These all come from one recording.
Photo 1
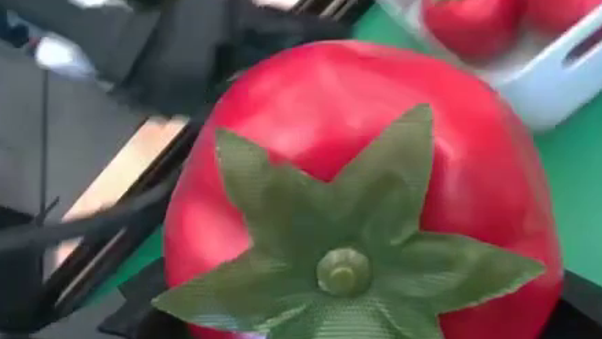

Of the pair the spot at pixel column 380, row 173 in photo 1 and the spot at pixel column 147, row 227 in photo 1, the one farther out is the spot at pixel column 147, row 227 in photo 1.
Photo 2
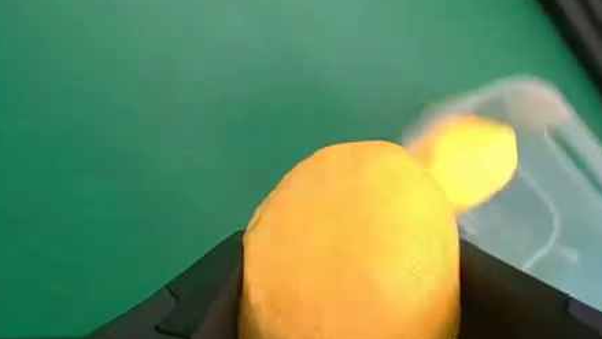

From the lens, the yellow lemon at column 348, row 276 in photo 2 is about 77 millimetres away.
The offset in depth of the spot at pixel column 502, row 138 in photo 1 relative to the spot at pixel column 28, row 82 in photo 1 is -3642 millimetres.
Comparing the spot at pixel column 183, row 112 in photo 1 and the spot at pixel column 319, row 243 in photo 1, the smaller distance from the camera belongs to the spot at pixel column 319, row 243 in photo 1.
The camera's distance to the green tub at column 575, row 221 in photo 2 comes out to 272 millimetres.
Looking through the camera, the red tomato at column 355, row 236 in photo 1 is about 64 millimetres away.
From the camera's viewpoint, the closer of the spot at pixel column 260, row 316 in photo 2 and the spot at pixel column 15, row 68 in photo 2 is the spot at pixel column 260, row 316 in photo 2.
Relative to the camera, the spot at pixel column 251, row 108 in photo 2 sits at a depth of 260 millimetres.
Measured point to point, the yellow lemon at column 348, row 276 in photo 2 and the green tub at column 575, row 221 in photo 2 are 255 millimetres apart.
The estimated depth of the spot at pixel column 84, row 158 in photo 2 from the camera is 264 millimetres.
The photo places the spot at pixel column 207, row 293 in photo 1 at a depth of 66 millimetres.
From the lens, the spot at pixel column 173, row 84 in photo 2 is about 257 millimetres away.
